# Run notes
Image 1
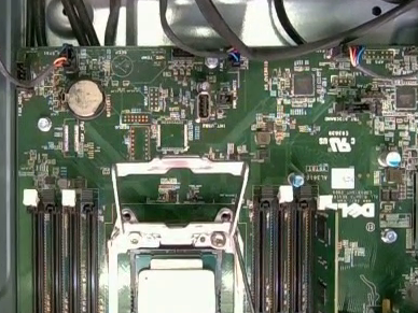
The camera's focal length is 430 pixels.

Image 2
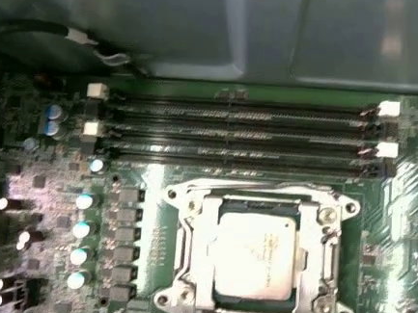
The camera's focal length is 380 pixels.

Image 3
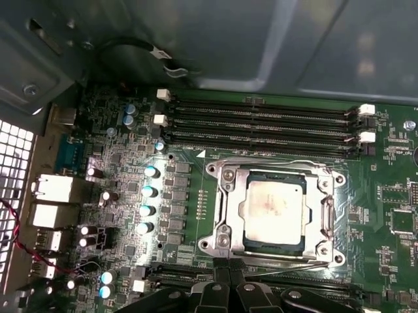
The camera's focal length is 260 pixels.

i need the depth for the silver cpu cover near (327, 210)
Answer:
18.0 centimetres
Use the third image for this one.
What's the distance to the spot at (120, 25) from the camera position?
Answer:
14.5 centimetres
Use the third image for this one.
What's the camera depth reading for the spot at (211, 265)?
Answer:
18.1 centimetres
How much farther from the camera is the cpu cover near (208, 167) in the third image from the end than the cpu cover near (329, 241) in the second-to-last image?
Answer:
5.2 centimetres
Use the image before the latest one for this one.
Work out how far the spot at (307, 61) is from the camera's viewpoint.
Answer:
17.7 centimetres
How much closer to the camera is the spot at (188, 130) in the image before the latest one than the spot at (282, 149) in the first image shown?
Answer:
3.9 centimetres
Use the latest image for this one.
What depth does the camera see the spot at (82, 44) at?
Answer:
15.9 centimetres
